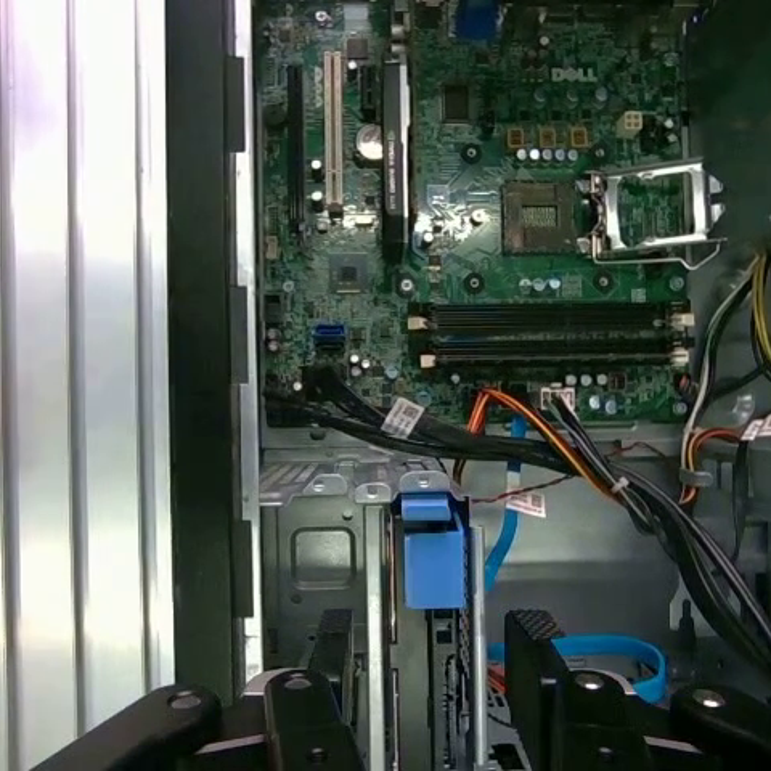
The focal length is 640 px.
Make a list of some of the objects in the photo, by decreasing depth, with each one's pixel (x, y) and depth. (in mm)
metal CPU socket bracket: [604, 243], 370 mm
green motherboard: [426, 212], 368 mm
blue plastic latch: [434, 556], 223 mm

